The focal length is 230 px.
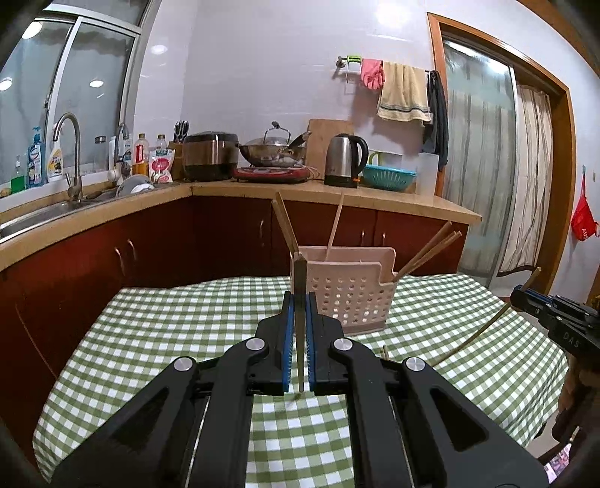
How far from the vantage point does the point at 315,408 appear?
0.797 feet

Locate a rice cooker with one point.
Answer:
[210,155]

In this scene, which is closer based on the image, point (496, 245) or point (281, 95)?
point (281, 95)

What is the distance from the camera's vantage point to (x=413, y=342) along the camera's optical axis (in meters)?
0.361

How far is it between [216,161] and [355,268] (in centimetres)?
88.2

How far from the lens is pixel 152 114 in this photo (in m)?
1.078

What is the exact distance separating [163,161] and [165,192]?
0.410m

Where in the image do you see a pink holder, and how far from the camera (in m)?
(345, 289), 0.350 m

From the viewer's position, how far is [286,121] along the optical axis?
1.229 m

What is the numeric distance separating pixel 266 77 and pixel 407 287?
4.502ft

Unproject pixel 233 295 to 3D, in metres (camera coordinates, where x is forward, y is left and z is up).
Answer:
(0.492, 0.148, -0.117)

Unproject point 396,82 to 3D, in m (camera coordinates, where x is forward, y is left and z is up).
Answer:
(0.951, -0.521, 0.863)

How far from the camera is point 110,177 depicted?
0.823 m

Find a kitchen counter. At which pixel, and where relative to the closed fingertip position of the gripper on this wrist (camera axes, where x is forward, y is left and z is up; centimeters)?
(334, 194), offset (62.0, -11.5, 19.5)

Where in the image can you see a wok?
(271, 148)

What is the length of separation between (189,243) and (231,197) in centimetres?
27.9

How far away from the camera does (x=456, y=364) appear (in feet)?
0.956

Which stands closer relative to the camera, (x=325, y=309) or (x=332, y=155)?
(x=325, y=309)

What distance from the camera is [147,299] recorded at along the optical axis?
1.401ft

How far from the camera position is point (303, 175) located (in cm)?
102.3

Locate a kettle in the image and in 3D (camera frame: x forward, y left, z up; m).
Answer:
(345, 160), at (0.910, -0.189, 0.343)
